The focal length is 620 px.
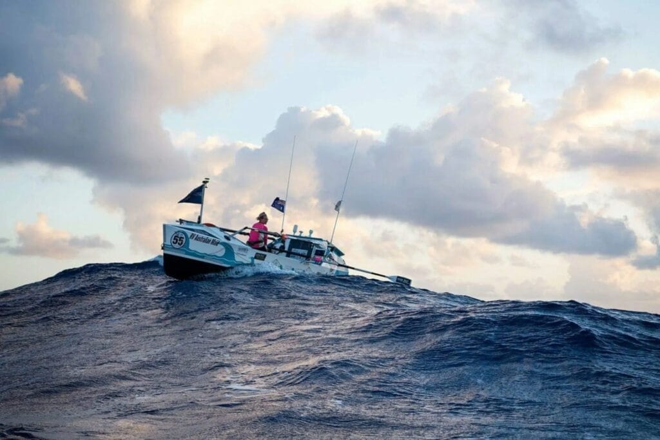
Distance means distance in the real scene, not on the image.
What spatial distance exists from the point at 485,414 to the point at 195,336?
8.73m

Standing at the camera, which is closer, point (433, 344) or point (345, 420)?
point (345, 420)

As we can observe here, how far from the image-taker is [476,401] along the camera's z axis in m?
10.7

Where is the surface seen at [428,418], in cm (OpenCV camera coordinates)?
(151, 305, 956)

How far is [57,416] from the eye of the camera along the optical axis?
9.55m

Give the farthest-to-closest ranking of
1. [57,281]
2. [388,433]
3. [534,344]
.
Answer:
[57,281] → [534,344] → [388,433]

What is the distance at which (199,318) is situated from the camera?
61.1 ft

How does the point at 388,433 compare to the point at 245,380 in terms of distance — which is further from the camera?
the point at 245,380

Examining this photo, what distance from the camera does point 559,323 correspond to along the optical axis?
16328 millimetres

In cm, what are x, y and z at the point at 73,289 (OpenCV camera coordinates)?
(-1036, 281, 2509)

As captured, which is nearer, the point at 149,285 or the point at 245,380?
the point at 245,380

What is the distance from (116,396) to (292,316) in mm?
8528

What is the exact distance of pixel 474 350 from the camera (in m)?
14.1

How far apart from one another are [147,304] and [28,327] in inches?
146

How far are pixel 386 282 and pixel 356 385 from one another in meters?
19.4

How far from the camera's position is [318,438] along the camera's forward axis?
8.38 meters

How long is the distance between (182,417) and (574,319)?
40.3 ft

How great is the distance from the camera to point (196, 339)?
15.9m

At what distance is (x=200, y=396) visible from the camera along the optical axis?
1064cm

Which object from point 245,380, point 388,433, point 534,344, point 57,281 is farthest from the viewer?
point 57,281

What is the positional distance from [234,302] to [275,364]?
25.6 feet

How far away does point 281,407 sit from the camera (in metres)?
9.80

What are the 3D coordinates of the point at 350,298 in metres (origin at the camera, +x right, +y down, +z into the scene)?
(0.79, 2.97, 23.45)
